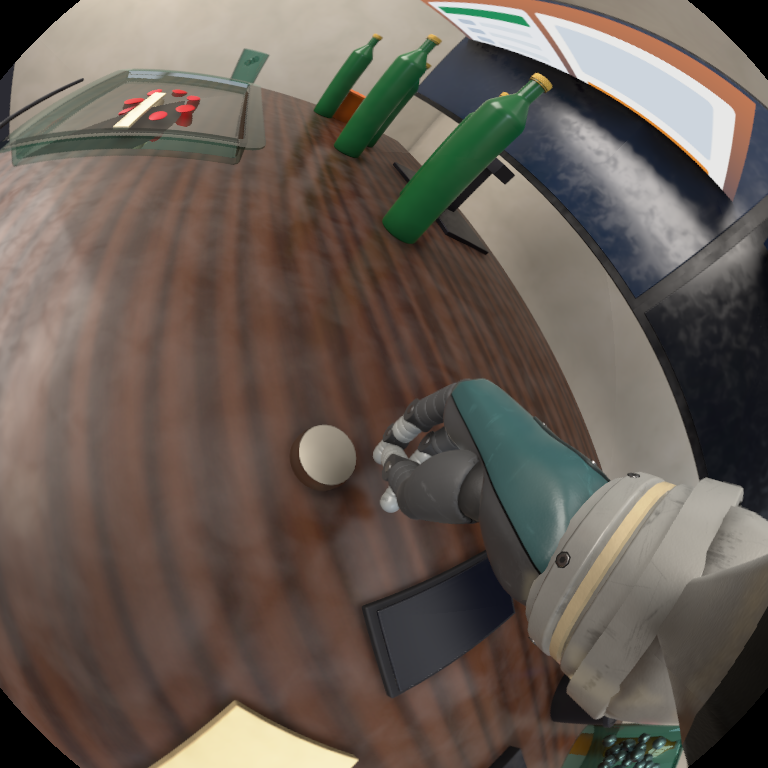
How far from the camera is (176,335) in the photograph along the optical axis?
0.607 ft

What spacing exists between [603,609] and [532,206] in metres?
1.71

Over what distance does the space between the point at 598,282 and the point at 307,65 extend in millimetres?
2054

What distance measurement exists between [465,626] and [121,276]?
42.5cm

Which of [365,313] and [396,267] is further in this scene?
[396,267]

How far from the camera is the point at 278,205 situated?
32.5cm

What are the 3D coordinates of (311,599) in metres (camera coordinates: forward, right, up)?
(0.157, -0.049, -0.144)

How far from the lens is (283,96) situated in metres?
0.65

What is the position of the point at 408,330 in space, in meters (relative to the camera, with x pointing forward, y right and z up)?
(0.348, 0.029, 0.064)

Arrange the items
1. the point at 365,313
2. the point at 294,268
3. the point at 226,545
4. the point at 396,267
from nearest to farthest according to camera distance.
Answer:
the point at 226,545 < the point at 294,268 < the point at 365,313 < the point at 396,267

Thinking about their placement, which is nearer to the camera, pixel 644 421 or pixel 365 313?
pixel 365 313

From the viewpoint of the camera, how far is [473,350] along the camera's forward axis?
41.8cm

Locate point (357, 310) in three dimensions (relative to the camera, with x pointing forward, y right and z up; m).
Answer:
(0.313, -0.029, 0.080)

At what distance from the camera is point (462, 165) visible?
333 mm

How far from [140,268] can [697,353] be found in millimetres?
749

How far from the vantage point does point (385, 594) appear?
0.18 metres

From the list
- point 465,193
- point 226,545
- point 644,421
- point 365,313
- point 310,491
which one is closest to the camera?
point 226,545

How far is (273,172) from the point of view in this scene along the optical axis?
1.178 ft

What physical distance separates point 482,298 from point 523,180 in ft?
4.29

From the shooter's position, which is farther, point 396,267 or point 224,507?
point 396,267

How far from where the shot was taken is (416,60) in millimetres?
349

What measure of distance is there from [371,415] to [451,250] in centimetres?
47.3

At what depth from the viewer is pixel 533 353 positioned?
1.889 feet
